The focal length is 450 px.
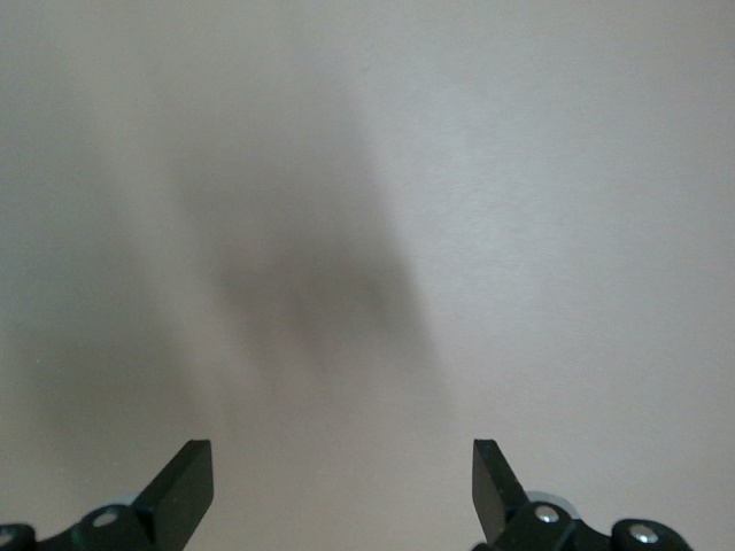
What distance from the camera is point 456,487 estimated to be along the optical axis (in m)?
0.324

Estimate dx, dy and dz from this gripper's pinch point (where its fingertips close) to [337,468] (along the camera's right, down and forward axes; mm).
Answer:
(-15, 76, 162)

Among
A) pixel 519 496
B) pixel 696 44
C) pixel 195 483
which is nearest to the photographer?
pixel 519 496

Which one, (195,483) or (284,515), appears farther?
(284,515)

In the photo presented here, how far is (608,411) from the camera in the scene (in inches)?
12.13

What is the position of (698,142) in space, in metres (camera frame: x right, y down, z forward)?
(0.206, -0.086, 0.277)

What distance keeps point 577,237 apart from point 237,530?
328 mm

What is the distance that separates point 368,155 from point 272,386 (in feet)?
0.572

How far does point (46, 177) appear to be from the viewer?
0.306 meters

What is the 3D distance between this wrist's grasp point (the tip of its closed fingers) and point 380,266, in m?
0.156

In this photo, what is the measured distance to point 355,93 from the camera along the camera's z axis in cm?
28.6

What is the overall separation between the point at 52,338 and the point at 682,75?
1.513ft

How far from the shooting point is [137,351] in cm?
32.2

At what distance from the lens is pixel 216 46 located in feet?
0.939

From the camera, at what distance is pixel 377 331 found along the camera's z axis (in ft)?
1.014

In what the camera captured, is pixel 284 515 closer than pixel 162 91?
No

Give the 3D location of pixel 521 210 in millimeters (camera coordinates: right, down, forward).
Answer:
(99, -46, 291)

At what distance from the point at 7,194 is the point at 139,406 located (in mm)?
176

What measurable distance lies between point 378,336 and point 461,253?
0.080m

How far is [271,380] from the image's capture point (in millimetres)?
319

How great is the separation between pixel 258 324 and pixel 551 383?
0.208 meters

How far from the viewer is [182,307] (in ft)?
1.031

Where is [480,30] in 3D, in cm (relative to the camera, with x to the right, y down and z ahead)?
(6.8, -15.6, 27.5)

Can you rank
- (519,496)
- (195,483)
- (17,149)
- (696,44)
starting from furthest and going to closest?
(17,149) > (696,44) > (195,483) > (519,496)

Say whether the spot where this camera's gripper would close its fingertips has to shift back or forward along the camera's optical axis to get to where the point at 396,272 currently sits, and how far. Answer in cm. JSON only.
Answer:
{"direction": "forward", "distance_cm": 13.8}

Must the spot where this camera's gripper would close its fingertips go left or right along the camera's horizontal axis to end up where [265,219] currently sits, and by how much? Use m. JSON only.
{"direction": "left", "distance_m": 0.061}

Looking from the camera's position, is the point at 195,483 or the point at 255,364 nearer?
the point at 195,483
